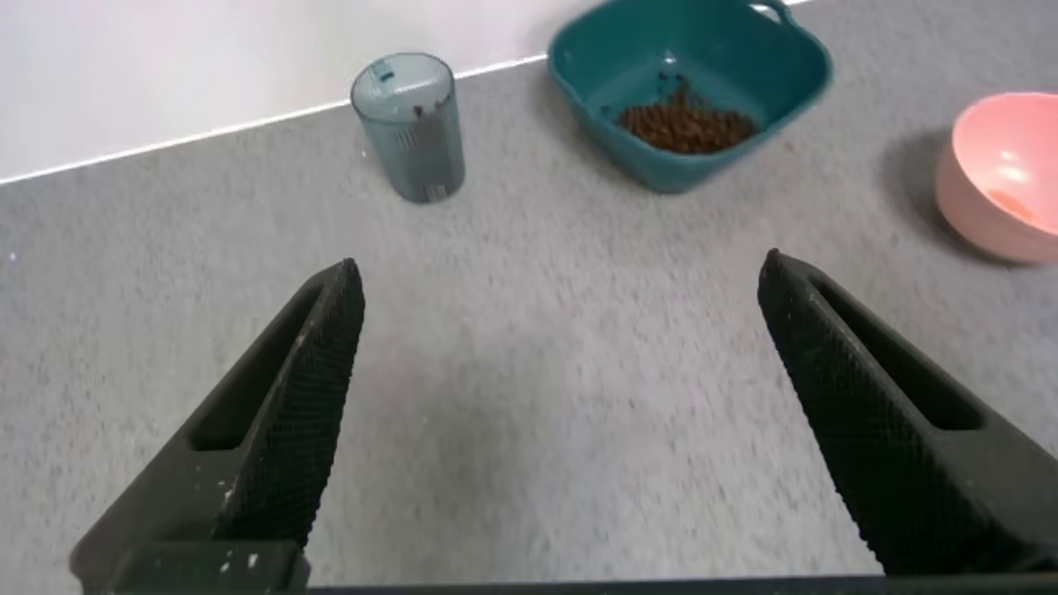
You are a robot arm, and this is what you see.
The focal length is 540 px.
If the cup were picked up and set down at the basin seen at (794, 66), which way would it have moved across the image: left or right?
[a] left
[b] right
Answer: [b]
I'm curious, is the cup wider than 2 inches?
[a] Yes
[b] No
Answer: [a]
